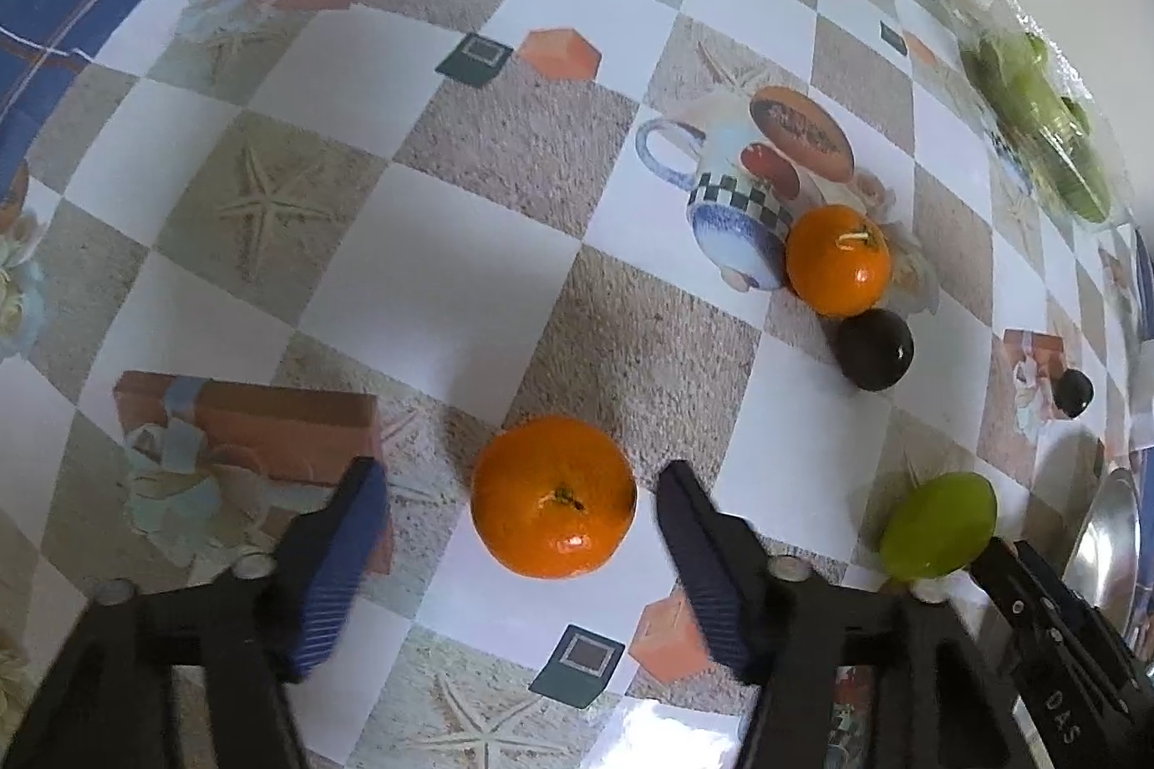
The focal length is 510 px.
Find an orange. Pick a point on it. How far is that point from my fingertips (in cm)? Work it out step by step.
Where the fingertips would meet: at (515, 463), depth ≈ 13.1 cm
Orange: at (551, 490), depth ≈ 10.6 cm
Ahead = object depth − fingertip depth = 10.6 − 13.1 = -2.5 cm
Right of the fingertips ≈ 0.8 cm
Down from the fingertips ≈ 0.0 cm
Distance = √(ahead² + right² + down²) = √((-2.5)² + 0.8² + 0.0²) = 2.6 cm
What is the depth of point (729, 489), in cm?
14.2
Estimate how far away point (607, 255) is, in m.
0.155
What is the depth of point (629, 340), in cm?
14.9
